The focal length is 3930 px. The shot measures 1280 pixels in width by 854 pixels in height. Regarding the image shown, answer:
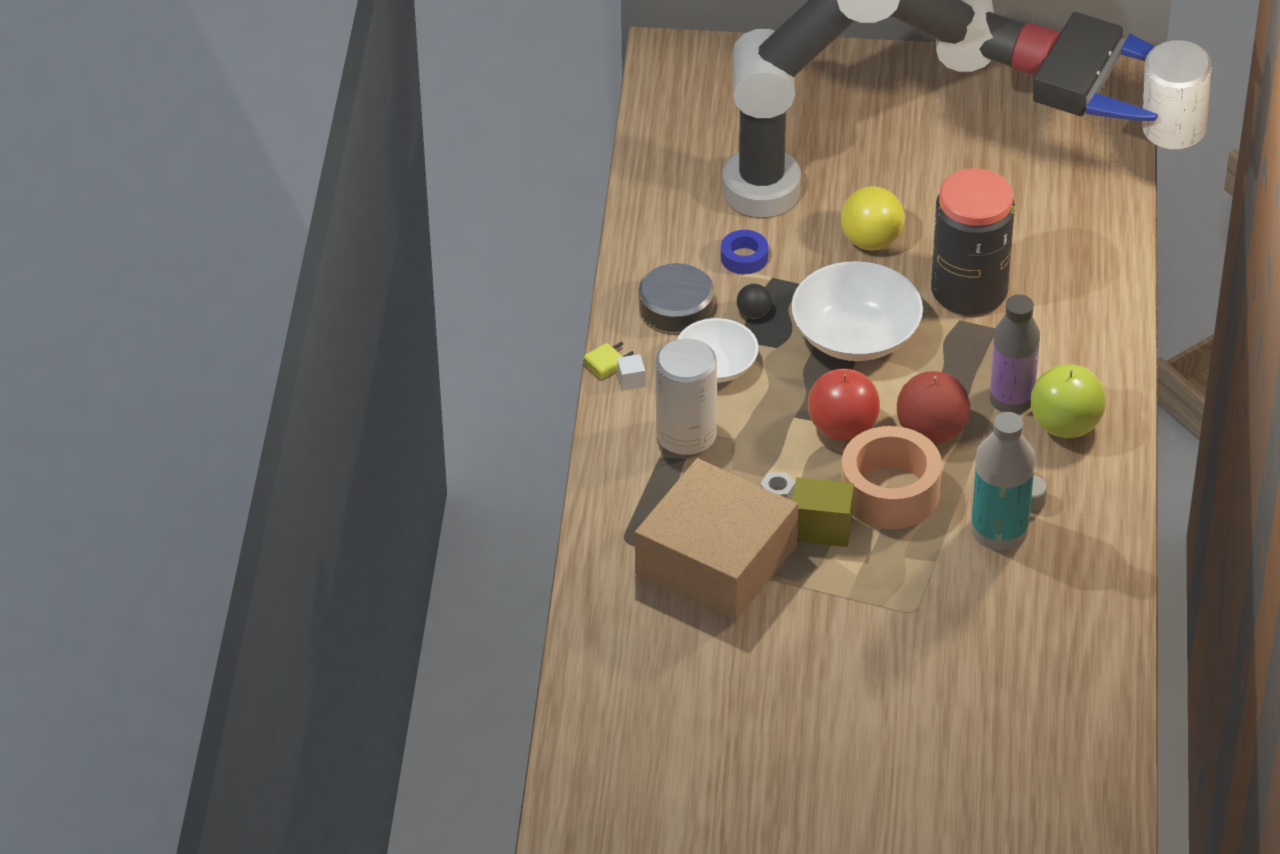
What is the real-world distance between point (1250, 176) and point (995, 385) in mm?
555

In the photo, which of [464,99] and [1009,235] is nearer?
[1009,235]

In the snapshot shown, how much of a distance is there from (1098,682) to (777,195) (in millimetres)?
771

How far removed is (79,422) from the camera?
18.226 ft

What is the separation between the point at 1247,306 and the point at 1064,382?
0.442 m

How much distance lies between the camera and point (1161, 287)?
18.769 ft

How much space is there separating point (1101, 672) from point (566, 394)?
1.648 m

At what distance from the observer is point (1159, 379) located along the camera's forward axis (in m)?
5.515

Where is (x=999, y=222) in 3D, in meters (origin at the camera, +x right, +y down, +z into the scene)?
(0.397, -0.226, 4.339)

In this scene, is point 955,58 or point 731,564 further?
point 955,58

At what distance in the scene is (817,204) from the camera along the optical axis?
14.965 feet

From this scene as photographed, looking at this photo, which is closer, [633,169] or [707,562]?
[707,562]

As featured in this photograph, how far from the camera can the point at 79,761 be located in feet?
16.844

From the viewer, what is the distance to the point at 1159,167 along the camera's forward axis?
232.17 inches

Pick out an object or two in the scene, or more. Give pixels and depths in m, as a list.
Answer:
- nut [779,482]: 4.249 m
- bowl [857,310]: 4.433 m

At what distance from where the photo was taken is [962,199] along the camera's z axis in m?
4.341

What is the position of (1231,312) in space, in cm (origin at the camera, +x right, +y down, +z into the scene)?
(72.8, -14.1, 483.6)

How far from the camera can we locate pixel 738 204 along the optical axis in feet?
14.895
